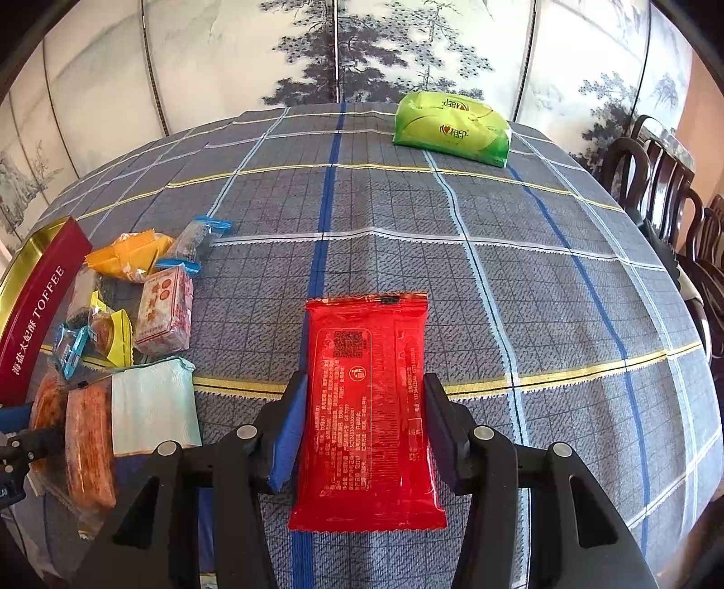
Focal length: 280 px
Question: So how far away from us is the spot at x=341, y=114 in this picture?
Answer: 0.362 m

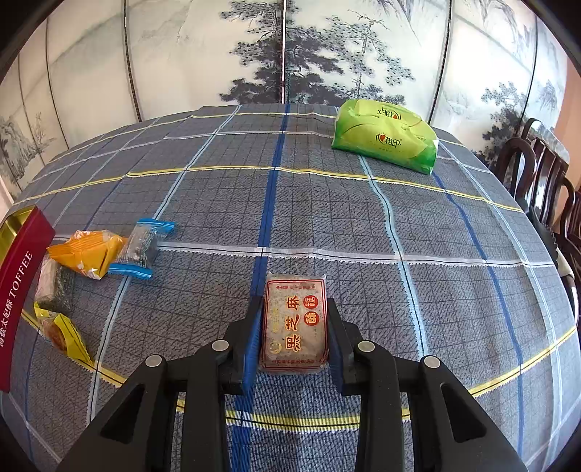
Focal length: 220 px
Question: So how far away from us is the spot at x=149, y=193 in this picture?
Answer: 0.200 m

